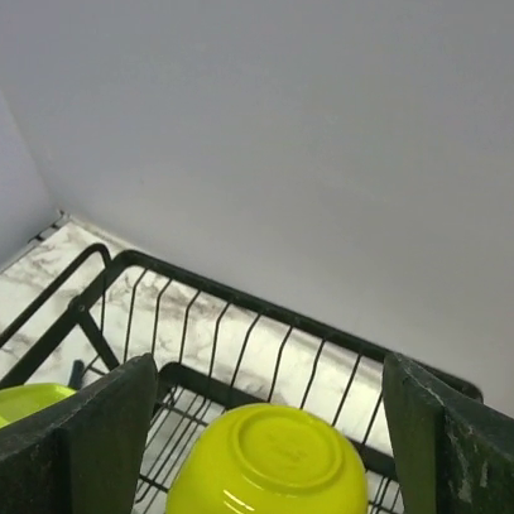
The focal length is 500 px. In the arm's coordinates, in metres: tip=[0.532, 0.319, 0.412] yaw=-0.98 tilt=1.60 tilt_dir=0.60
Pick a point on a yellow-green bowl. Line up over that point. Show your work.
Yellow-green bowl: at (265, 502)
Where the gripper would land: (267, 494)
Offset right in the picture ~ -0.001 m
Offset up in the picture ~ -0.003 m
Picture right, in the arm's axes = (cos(yaw), sin(yaw)) = (cos(-0.98), sin(-0.98)) = (0.557, -0.830)
Picture up, in the arm's axes = (-sin(yaw), cos(yaw)) = (0.830, 0.557)
Move = offset right * picture right + offset up * picture up = -0.001 * (0.557, -0.830) + (-0.003) * (0.830, 0.557) = (-0.003, -0.001) m
Goal = tip + move = (0.532, 0.319) + (-0.003, -0.001) = (0.529, 0.318) m
Length of the move = sqrt((-0.003)**2 + (-0.001)**2) = 0.003 m
Lined up to begin with (within 0.02 m)? 0.003 < 0.02, so yes
